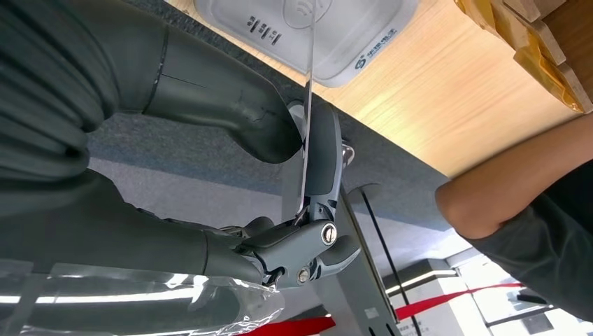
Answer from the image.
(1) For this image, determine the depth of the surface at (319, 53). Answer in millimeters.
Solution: 200 mm.
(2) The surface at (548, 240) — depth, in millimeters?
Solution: Roughly 454 mm from the viewpoint.
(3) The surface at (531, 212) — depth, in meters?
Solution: I'd say 0.460 m.
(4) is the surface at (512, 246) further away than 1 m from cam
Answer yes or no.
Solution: no
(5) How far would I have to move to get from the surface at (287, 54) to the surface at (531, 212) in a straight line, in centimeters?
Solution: Approximately 47.4 cm.
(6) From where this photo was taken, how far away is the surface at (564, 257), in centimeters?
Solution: About 45.1 cm.
